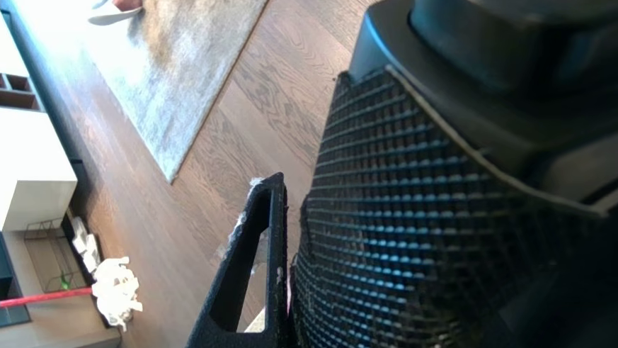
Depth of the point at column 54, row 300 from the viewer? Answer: 230.6 cm, roughly.
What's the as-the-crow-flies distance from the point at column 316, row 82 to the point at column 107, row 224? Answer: I get 160.8 cm.
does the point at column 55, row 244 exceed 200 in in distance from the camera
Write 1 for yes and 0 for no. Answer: 0
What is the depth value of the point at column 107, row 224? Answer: That's 251.2 cm.
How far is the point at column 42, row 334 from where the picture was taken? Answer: Roughly 214.3 cm from the viewpoint.
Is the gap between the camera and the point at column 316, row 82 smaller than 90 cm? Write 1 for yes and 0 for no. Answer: 0
